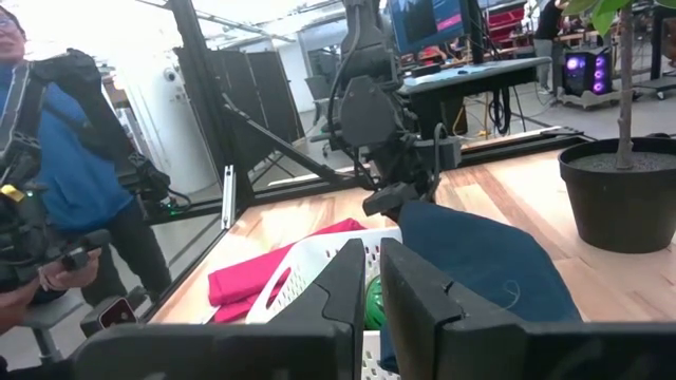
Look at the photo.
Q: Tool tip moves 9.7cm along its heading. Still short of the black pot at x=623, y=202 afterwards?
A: Yes
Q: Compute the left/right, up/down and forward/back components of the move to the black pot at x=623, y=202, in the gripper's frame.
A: Go 27.6cm to the right, 7.4cm down and 22.1cm forward.
